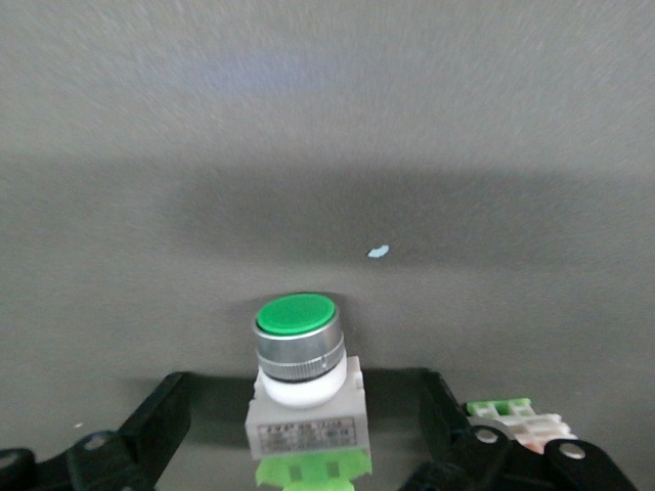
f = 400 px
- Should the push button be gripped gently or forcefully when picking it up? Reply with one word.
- Gently
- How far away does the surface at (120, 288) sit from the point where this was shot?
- 133 millimetres
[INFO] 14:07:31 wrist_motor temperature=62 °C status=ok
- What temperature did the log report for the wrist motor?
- The log reported a wrist motor temperature of 62 °C.
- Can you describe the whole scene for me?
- Two black gripper fingers reach in from the bottom of the view over a plain grey surface. Between them is a push button with a round cap, a silver ring and a pale body with a printed label. Part of another pale and green piece shows behind the right finger, and a tiny scrap lies further up the surface.
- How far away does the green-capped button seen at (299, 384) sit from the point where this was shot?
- 115 millimetres
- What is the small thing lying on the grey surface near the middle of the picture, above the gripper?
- It is a small, pale blue scrap or flake.
